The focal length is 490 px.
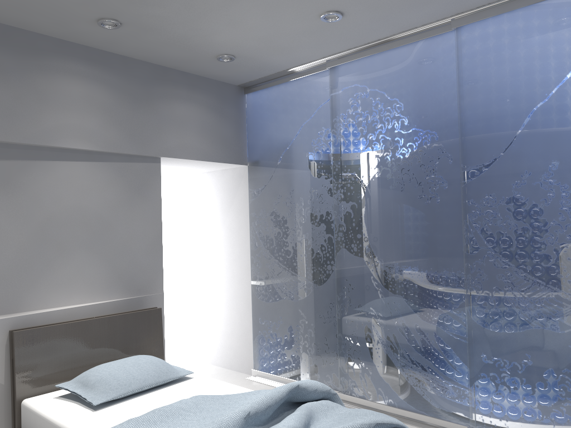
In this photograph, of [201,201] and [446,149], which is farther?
[201,201]

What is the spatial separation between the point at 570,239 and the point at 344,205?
1602mm

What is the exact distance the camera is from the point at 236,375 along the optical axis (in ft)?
15.4

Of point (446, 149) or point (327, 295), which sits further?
point (327, 295)

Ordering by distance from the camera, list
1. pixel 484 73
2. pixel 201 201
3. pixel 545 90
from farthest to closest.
pixel 201 201
pixel 484 73
pixel 545 90

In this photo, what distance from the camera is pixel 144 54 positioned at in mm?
3775

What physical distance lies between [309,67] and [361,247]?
1580 millimetres

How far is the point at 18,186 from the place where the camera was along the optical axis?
3235 mm

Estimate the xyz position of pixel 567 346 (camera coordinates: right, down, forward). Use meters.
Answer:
(1.60, 0.75, 2.80)

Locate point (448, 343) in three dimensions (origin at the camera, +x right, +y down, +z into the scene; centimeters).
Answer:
(109, 87, 331)

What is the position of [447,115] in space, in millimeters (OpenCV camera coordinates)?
(1084, -658, 3308)

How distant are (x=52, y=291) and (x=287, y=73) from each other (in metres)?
2.56

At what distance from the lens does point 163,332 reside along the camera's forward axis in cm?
398

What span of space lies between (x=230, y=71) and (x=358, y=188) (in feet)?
4.99

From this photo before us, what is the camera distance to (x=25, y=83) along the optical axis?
323 cm

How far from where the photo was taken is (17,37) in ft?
10.5

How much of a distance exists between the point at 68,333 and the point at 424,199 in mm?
2539

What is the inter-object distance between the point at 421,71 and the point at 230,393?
247 centimetres

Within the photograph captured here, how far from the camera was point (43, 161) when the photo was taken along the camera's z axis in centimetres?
336

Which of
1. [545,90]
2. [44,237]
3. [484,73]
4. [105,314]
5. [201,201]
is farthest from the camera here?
[201,201]

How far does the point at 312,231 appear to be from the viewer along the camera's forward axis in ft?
13.6

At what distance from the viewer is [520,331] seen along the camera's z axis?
2.97 m

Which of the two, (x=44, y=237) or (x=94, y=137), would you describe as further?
(x=94, y=137)
